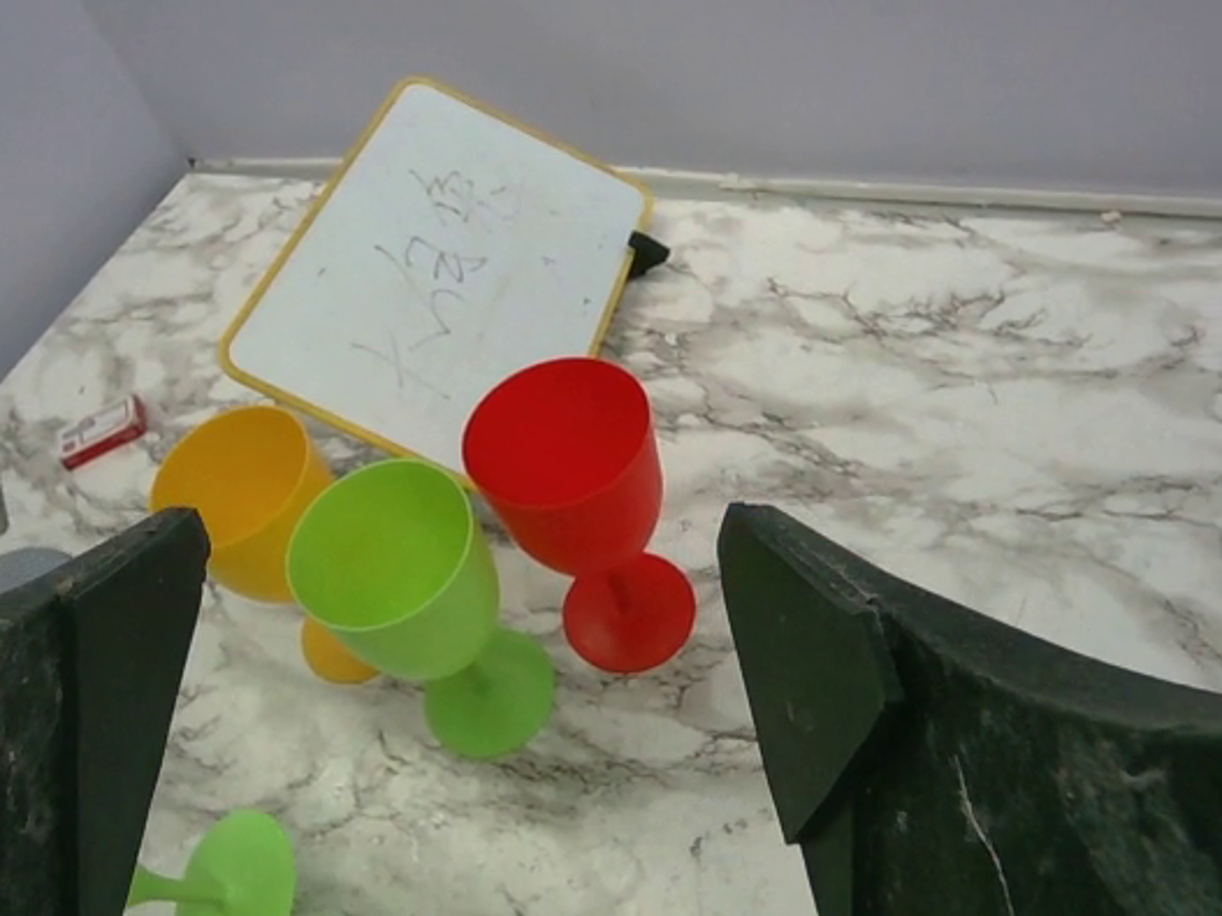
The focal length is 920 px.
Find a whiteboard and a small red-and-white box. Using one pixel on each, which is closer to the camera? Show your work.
Whiteboard: pixel (460, 256), depth: about 61.6 cm
Small red-and-white box: pixel (119, 423), depth: about 72.1 cm
Compare the depths: 61.6 < 72.1
Answer: whiteboard
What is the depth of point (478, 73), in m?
0.758
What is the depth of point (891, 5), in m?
0.577
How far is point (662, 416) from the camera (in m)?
0.592
